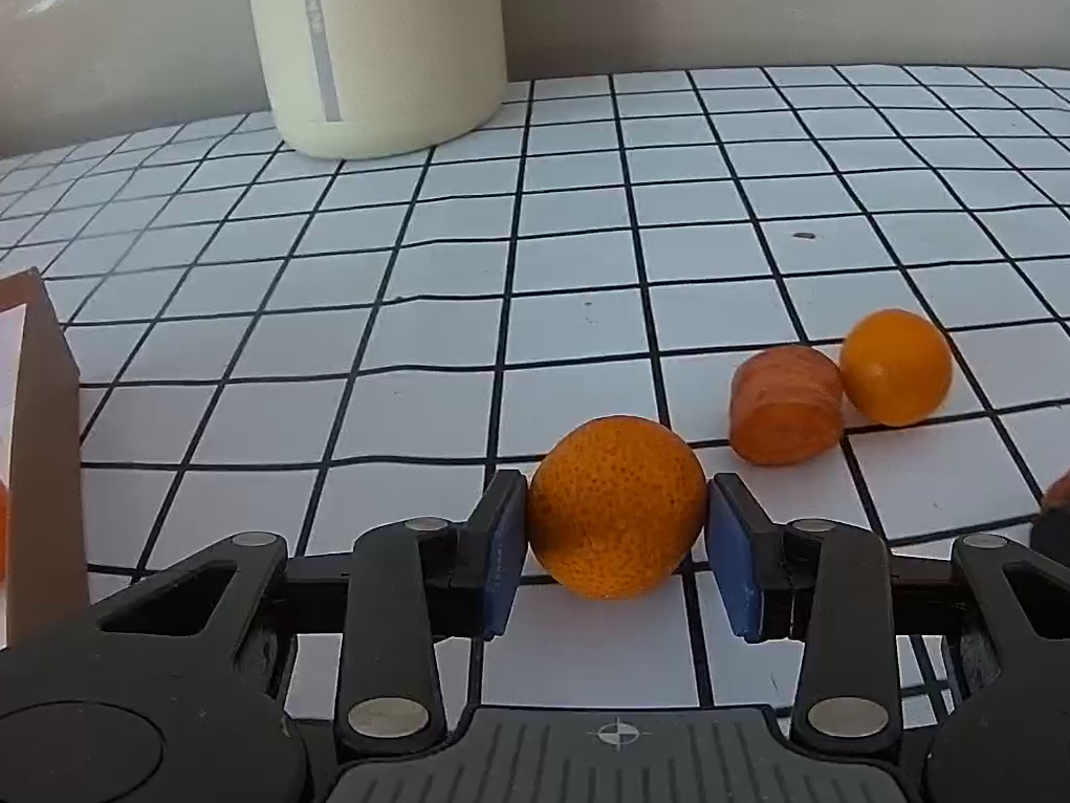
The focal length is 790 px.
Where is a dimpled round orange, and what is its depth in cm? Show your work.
Pixel: (617, 507)
Edges: (553, 579), (680, 436)
Size in the image = √((680 − 553)² + (579 − 436)²) = 191 px
Physical size ≈ 3.5 cm
Depth = focal length × physical size / size in the image = 790 × 3.5 / 191 = 14.5 cm
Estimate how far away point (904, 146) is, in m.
0.370
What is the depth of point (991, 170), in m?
0.346
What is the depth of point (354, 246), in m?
0.308
